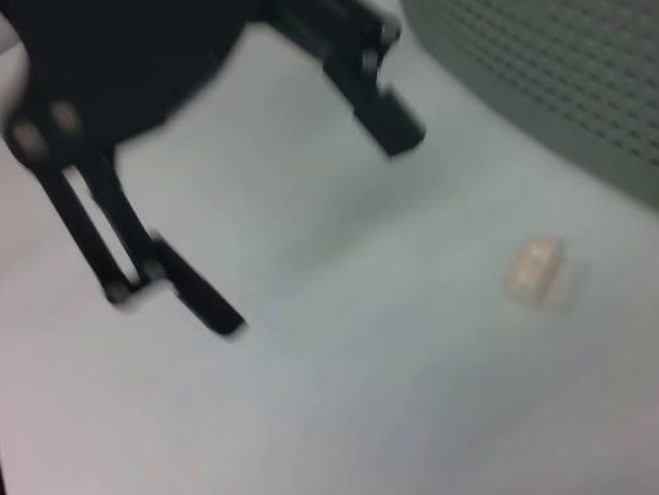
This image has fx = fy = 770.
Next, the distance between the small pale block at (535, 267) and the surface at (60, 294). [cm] 28.1 cm
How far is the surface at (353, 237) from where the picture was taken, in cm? 41.1 cm
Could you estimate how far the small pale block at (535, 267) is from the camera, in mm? 345 mm
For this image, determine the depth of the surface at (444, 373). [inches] 13.2 in
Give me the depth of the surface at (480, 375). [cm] 32.9 cm
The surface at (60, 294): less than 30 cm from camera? no
